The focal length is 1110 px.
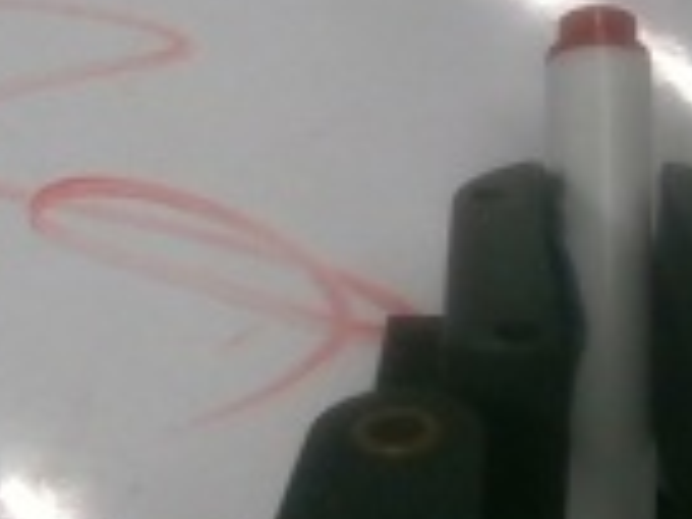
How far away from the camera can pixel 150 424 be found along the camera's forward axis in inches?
5.26

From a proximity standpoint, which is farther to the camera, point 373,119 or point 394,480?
point 373,119

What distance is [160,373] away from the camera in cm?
13.5

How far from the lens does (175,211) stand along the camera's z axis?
0.465ft

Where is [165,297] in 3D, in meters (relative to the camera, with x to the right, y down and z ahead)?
(-0.021, 0.004, 0.138)

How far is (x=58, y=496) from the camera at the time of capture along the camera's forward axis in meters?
0.13

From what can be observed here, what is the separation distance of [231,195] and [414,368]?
0.06m

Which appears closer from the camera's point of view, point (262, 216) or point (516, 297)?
point (516, 297)

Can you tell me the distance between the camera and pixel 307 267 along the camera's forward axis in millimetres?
133

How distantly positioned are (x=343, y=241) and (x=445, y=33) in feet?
0.10

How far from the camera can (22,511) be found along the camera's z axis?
0.444ft

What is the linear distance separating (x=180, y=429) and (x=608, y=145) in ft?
0.21

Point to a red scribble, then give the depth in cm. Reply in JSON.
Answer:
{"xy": [63, 190], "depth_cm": 14.8}

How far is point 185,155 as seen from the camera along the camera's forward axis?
0.472ft

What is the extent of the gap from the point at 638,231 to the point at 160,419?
64 millimetres

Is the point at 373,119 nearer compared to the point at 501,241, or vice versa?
the point at 501,241

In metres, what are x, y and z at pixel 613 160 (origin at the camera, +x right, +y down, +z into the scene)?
(0.024, -0.009, 0.095)

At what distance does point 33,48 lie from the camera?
6.22 inches
